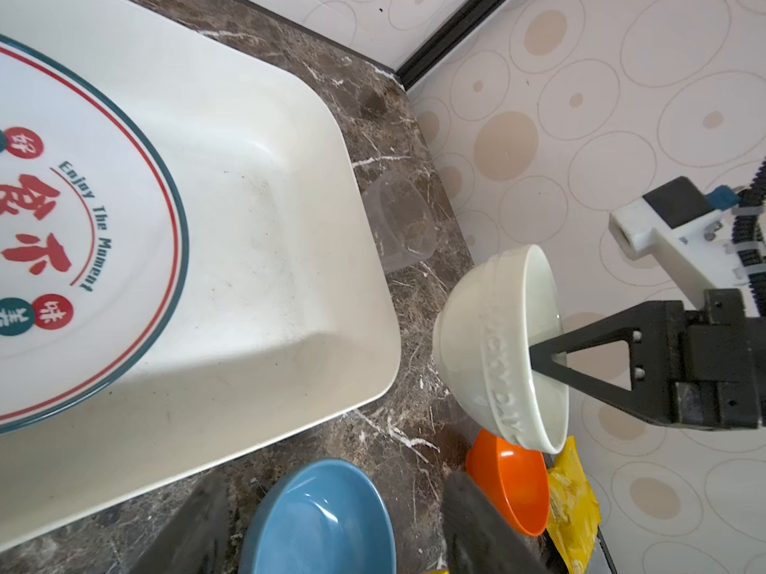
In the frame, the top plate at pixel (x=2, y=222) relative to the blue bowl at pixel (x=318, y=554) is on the left.
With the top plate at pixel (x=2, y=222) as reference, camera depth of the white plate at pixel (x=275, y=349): farther.
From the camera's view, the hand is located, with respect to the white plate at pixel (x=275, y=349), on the right.
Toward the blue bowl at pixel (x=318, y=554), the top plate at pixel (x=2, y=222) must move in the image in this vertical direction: down.
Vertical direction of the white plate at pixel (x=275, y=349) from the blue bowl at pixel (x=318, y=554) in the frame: up
